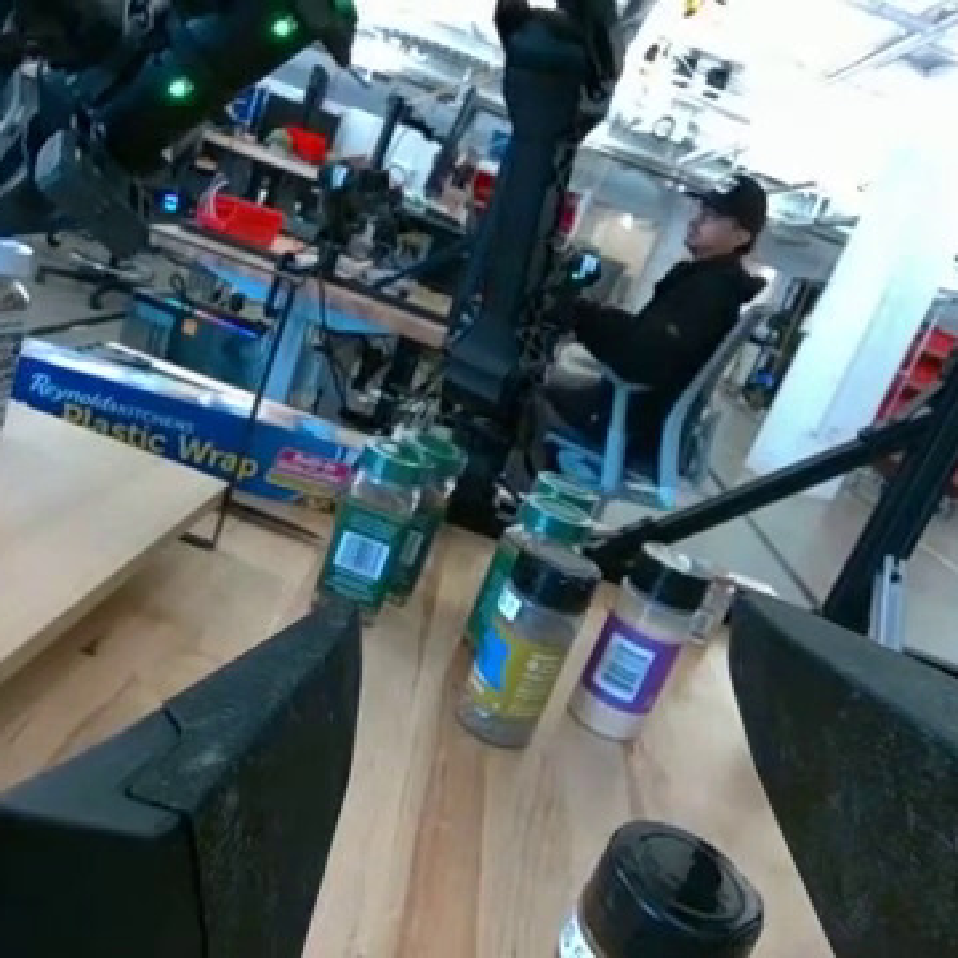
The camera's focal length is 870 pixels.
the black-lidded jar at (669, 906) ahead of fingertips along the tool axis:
7.4 centimeters.
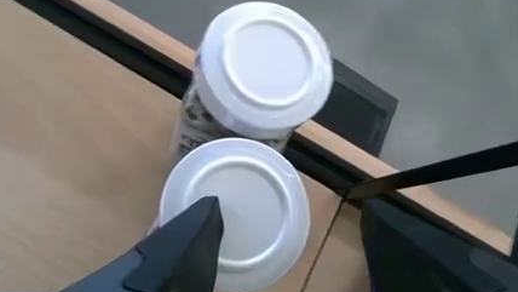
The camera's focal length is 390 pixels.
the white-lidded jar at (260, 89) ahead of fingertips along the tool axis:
2.7 centimeters.
